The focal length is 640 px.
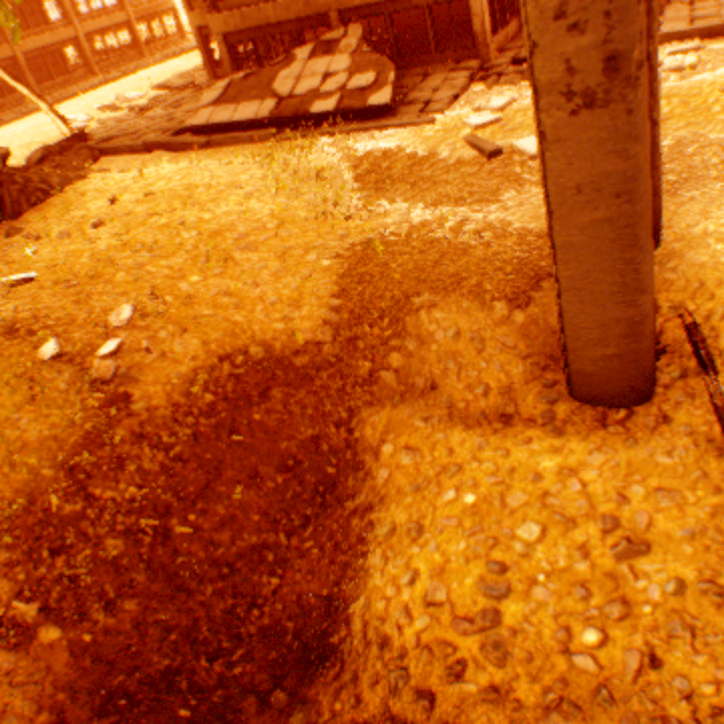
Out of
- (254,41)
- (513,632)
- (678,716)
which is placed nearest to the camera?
(678,716)

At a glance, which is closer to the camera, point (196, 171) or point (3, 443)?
point (3, 443)

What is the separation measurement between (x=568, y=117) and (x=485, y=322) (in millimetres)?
4237

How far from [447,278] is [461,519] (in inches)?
168

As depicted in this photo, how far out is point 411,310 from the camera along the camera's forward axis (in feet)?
34.7

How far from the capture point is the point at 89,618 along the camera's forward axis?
736 centimetres

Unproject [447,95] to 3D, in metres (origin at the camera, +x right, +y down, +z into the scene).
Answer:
(2.51, -7.81, 17.81)

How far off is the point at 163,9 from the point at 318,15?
105 feet

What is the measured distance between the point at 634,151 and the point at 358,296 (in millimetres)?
5120

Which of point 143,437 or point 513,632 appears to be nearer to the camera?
point 513,632

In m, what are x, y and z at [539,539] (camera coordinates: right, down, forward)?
(2.10, 2.02, 7.78)

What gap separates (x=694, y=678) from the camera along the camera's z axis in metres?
6.38

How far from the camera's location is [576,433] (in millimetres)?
9141

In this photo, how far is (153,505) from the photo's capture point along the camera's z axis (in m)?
8.38

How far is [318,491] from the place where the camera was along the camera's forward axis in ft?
30.3

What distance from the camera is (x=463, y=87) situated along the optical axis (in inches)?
709

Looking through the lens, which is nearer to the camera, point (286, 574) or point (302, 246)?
point (286, 574)

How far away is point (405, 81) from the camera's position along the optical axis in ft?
65.0

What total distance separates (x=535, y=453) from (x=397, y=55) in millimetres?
16557

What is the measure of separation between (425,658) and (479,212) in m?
8.14

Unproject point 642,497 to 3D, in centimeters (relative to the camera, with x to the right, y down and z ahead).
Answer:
(342, 160, 795)

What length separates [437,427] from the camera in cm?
967

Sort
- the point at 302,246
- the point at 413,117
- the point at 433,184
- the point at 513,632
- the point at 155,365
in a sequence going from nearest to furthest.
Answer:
the point at 513,632 → the point at 155,365 → the point at 302,246 → the point at 433,184 → the point at 413,117
